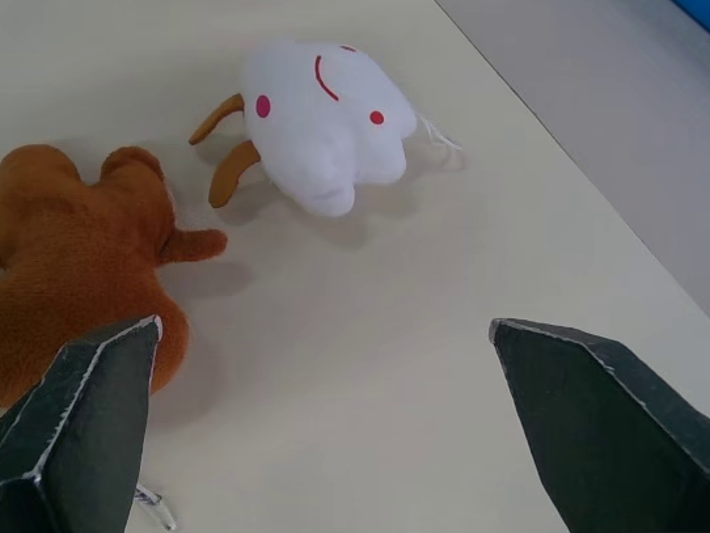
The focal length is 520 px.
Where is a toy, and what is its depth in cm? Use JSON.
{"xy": [328, 118], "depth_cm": 20.9}
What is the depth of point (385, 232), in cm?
24.5
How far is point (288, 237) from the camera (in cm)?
23.3
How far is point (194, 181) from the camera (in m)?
0.236
